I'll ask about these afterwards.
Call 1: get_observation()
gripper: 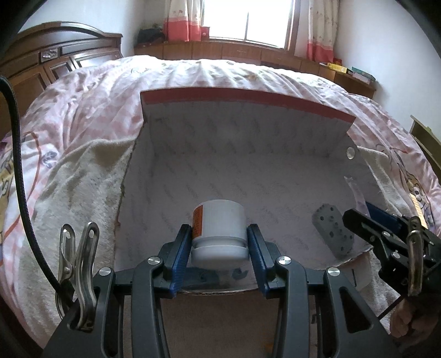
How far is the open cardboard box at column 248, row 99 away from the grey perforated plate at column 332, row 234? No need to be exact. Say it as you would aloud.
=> seventeen centimetres
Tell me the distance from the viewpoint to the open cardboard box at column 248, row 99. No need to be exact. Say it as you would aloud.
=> sixteen centimetres
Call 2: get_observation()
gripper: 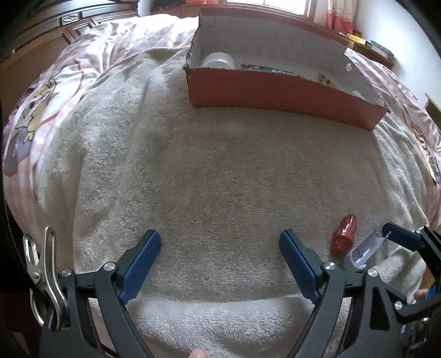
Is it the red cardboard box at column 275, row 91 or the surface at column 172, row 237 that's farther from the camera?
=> the red cardboard box at column 275, row 91
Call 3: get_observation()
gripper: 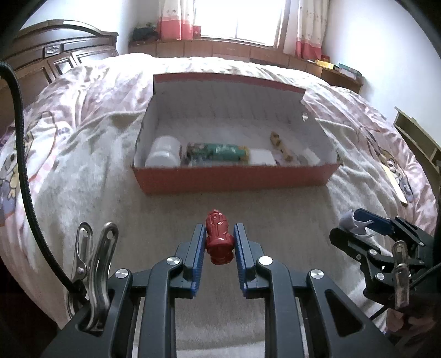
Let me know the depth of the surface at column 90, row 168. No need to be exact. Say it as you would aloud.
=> nineteen centimetres
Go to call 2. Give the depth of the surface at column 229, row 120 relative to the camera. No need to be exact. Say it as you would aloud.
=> sixteen centimetres
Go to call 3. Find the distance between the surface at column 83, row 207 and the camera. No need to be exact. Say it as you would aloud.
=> sixteen centimetres
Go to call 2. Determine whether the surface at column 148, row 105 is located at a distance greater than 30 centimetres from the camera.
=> no
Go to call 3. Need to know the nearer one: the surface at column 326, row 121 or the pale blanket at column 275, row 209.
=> the pale blanket at column 275, row 209
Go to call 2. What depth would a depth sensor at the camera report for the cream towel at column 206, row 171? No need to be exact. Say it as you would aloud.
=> fourteen centimetres
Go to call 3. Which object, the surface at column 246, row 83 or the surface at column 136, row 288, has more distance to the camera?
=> the surface at column 246, row 83
